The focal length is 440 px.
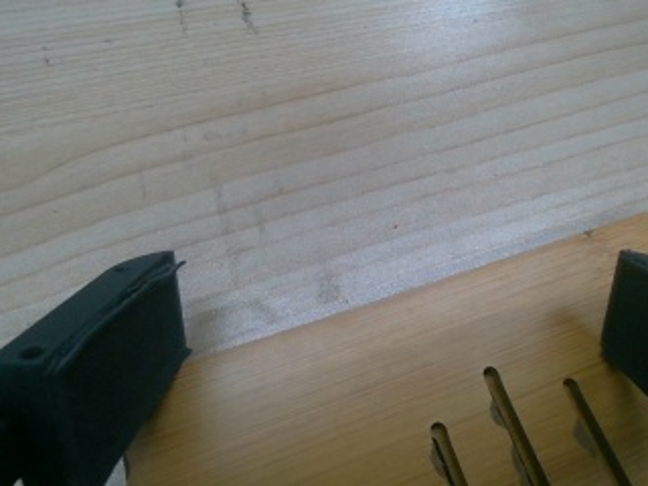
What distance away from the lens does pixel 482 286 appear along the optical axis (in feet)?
0.330

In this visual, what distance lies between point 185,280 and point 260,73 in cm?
6.9

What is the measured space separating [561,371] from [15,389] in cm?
9.7

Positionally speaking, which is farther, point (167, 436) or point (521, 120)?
point (521, 120)

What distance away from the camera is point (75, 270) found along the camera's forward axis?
0.364ft

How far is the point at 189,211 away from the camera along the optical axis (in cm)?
11.8

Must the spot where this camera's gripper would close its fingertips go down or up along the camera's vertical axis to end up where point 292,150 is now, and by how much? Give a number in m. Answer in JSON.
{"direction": "up", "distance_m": 0.034}

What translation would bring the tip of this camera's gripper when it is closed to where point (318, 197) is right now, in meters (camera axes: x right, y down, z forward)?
(-0.016, -0.020, 0.007)

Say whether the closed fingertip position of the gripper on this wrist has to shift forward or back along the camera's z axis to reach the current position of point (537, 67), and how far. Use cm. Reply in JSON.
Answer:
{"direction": "forward", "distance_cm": 2.7}

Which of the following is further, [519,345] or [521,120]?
[521,120]

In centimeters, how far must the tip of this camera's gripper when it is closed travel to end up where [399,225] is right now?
1.4

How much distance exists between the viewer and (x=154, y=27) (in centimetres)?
14.6

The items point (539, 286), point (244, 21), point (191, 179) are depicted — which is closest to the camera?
point (539, 286)

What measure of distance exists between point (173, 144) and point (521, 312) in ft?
0.335

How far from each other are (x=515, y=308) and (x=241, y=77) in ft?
0.338

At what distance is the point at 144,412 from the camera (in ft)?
0.246

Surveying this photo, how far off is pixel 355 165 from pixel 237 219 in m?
0.036

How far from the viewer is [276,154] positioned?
12.5cm

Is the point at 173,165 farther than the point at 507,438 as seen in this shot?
Yes

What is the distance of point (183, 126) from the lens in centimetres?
12.9

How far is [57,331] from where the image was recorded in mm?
62

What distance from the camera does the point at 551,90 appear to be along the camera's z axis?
137 mm

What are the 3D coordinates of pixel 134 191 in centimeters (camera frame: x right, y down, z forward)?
(-5.1, -1.4, 12.0)

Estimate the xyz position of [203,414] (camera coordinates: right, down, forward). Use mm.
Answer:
(-24, 34, 89)

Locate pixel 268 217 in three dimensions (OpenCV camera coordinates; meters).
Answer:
(-0.015, -0.007, 0.117)

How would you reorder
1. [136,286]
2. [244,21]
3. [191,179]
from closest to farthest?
[136,286] < [191,179] < [244,21]

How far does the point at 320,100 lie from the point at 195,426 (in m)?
0.095
